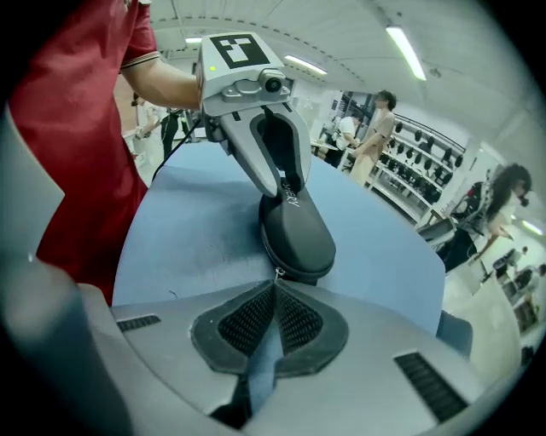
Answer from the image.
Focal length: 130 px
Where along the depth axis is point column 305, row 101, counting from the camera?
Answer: 140 inches
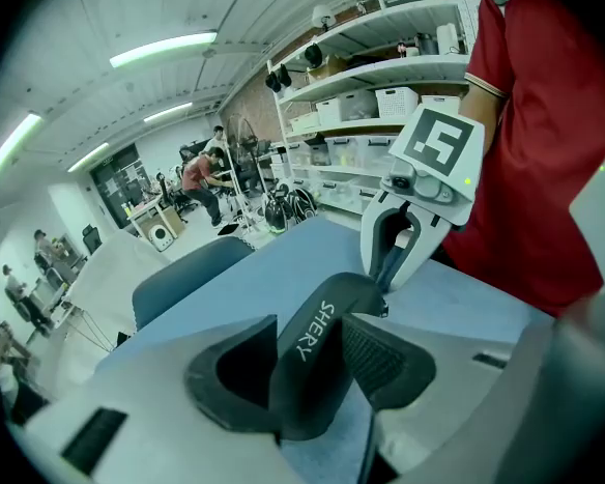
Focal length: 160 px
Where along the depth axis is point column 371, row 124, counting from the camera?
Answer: 41 inches
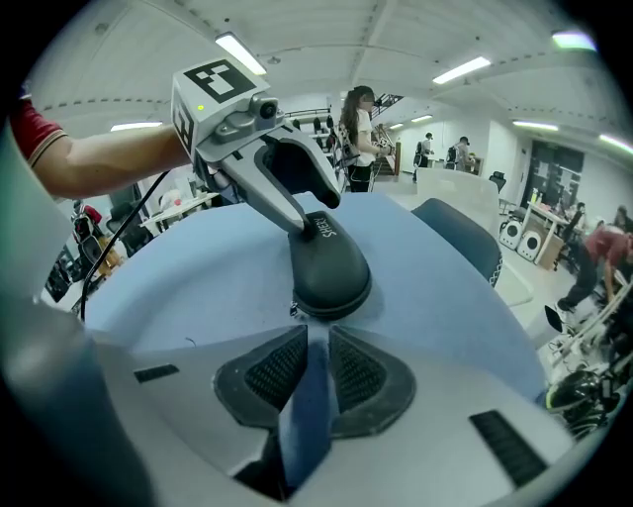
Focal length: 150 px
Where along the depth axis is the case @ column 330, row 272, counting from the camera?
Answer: 5 inches
